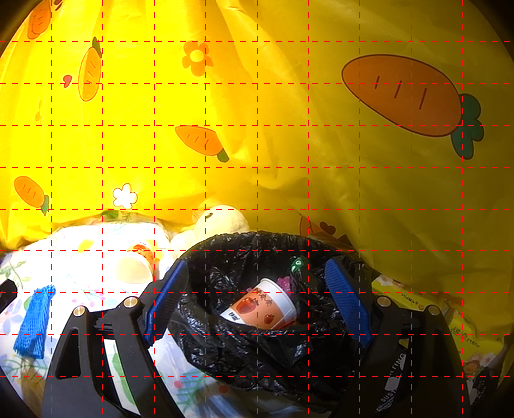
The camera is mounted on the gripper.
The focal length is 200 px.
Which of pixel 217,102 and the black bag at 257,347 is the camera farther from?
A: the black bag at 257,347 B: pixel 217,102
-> B
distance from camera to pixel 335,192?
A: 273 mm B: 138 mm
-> A
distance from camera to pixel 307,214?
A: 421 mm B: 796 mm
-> A
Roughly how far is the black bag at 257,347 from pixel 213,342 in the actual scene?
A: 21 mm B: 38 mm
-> B
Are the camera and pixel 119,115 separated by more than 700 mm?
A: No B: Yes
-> A
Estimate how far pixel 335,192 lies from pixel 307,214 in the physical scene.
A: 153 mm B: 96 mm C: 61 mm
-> A
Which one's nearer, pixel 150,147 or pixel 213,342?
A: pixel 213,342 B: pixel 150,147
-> A
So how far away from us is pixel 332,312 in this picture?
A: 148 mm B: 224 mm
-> A
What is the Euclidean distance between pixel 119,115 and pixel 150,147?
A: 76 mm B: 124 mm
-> B
